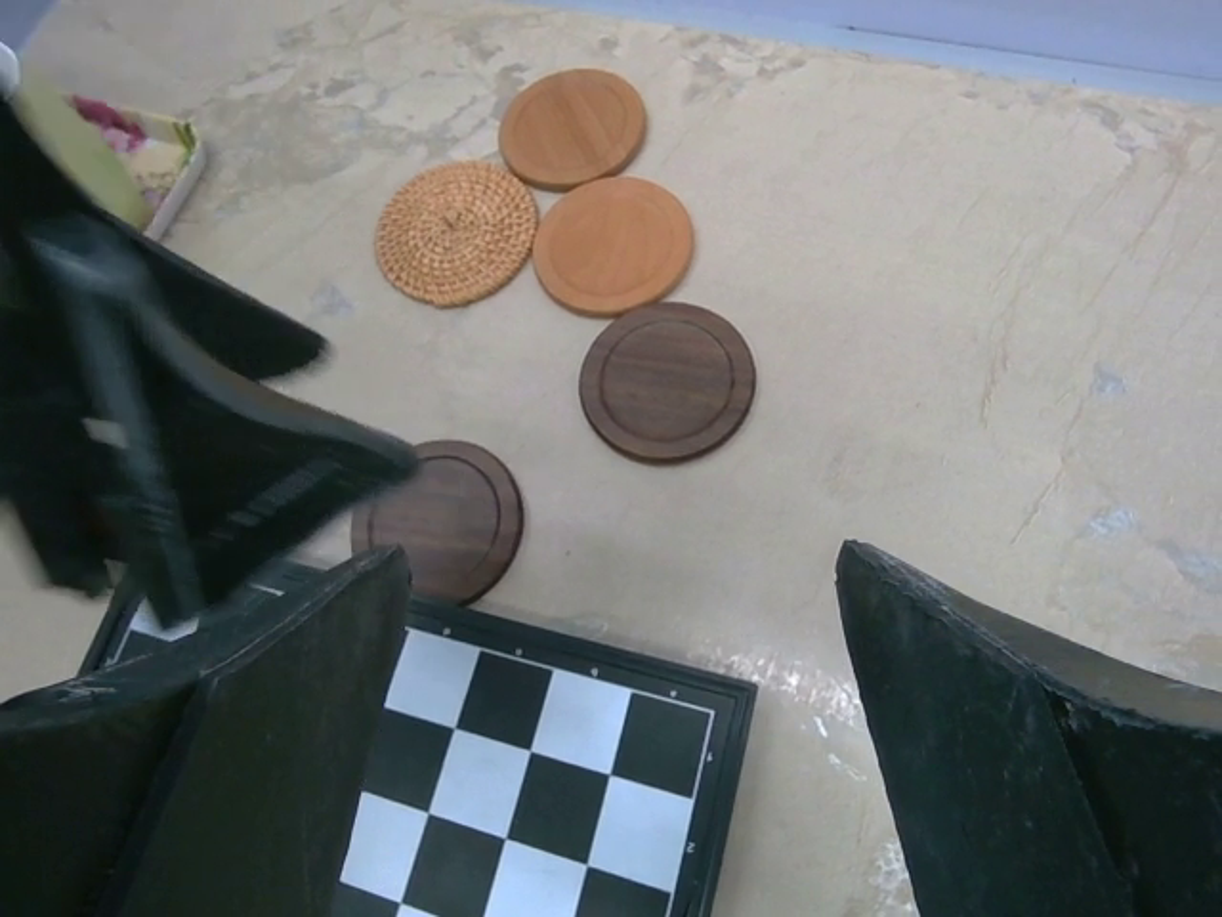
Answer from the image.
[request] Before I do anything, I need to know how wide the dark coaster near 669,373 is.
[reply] 8.9 centimetres.
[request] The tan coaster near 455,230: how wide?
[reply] 9.5 centimetres.
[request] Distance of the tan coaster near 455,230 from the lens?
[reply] 43.9 centimetres.
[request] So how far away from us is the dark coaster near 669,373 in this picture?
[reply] 38.7 centimetres.
